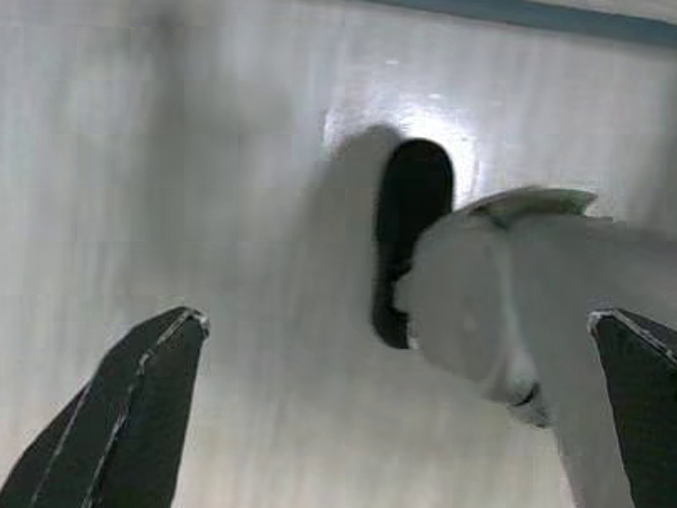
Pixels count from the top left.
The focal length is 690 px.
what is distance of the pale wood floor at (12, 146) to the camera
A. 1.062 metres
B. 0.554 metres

B

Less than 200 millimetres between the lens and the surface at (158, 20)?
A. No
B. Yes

A

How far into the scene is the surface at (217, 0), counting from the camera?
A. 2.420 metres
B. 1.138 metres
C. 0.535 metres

C

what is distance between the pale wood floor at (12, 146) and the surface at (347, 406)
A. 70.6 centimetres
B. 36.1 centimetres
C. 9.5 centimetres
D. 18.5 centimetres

B

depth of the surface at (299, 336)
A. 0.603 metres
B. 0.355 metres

A

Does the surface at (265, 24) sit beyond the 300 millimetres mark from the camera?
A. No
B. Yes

B

